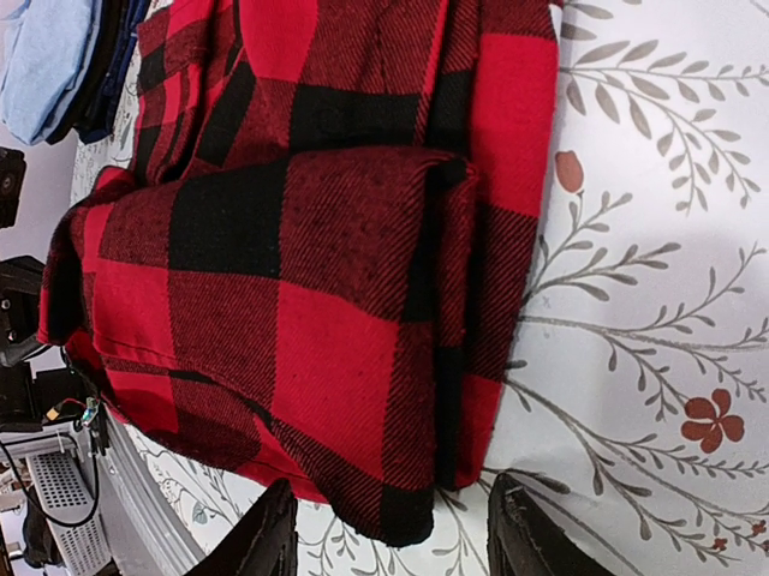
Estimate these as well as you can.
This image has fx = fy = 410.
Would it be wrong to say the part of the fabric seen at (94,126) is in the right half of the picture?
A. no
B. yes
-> B
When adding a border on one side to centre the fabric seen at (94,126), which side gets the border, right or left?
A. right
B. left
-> B
